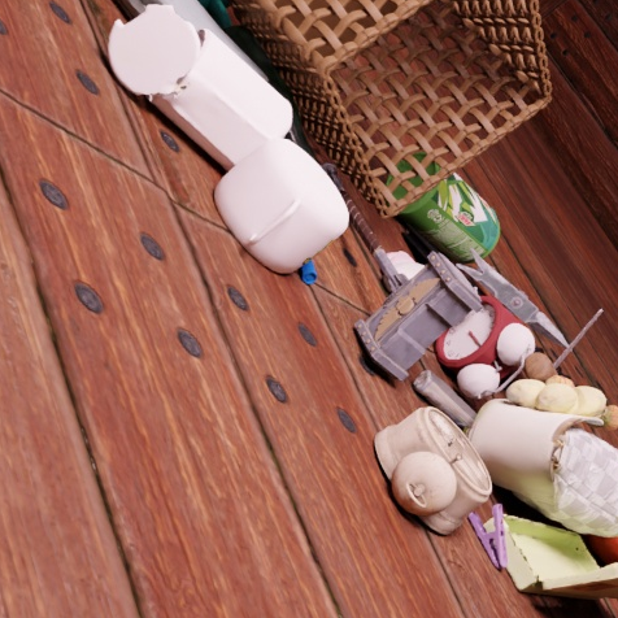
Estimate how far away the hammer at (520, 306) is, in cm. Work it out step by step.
Edge pixels: (470, 265), (565, 345)
Physical size across the line of sight ≈ 14.1 cm
Apparent size = √((565 - 470)² + (345 - 265)²) = 124 px
Focal length ≈ 1190 px
Distance = focal length · physical size / apparent size = 1190 · 14.1 / 124 = 135.3 cm
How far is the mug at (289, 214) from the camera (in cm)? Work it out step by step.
Edge pixels: (244, 157), (318, 253)
Physical size across the line of sight ≈ 9.5 cm
Apparent size = √((318 - 244)² + (253 - 157)²) = 121 px
Distance = focal length · physical size / apparent size = 1190 · 9.5 / 121 = 93.4 cm
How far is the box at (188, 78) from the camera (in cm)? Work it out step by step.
Edge pixels: (119, 21), (268, 142)
Physical size across the line of sight ≈ 15.2 cm
Apparent size = √((268 - 119)² + (142 - 21)²) = 192 px
Distance = focal length · physical size / apparent size = 1190 · 15.2 / 192 = 94.2 cm
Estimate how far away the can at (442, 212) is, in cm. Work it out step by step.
Edge pixels: (424, 193), (488, 257)
Physical size across the line of sight ≈ 10.8 cm
Apparent size = √((488 - 424)² + (257 - 193)²) = 91 px
Distance = focal length · physical size / apparent size = 1190 · 10.8 / 91 = 141.2 cm
